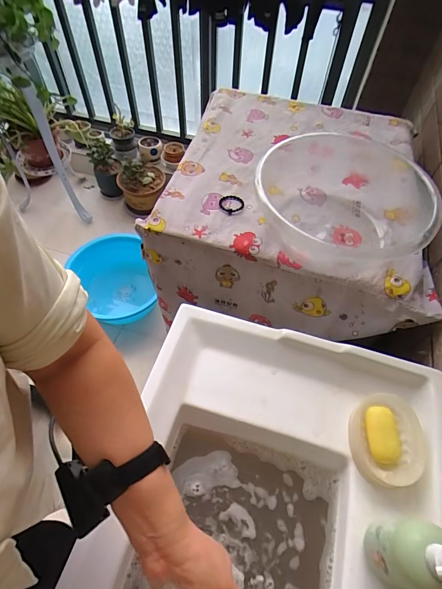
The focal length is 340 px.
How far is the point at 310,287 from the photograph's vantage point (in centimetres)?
63.6

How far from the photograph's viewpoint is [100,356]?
32.5 cm

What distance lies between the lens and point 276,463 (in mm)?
546

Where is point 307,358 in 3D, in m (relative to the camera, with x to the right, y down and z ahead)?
(0.151, 0.111, 0.585)

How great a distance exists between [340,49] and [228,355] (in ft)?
3.936

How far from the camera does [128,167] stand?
61.24 inches

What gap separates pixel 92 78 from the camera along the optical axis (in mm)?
1669

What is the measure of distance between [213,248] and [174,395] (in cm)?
27.9

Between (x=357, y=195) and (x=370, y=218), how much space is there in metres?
0.069

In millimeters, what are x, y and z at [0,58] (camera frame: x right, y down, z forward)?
(-767, -821, 1165)

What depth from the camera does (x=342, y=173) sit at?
0.750 meters

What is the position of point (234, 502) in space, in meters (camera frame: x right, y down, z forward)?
(0.021, 0.320, 0.515)

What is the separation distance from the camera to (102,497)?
1.066 feet

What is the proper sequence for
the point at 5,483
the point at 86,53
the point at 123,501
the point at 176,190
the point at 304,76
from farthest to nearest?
the point at 86,53
the point at 304,76
the point at 176,190
the point at 123,501
the point at 5,483

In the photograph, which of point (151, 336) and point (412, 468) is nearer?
point (412, 468)

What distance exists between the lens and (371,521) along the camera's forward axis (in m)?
0.465

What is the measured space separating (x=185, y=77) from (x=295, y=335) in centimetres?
150.5

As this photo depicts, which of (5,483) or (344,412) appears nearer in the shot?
(5,483)

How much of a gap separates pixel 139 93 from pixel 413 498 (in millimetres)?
1966

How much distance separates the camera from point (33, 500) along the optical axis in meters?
0.368

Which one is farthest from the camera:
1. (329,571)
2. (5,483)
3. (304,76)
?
(304,76)

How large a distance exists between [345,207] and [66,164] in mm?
1416

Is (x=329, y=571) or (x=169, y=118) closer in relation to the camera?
(x=329, y=571)
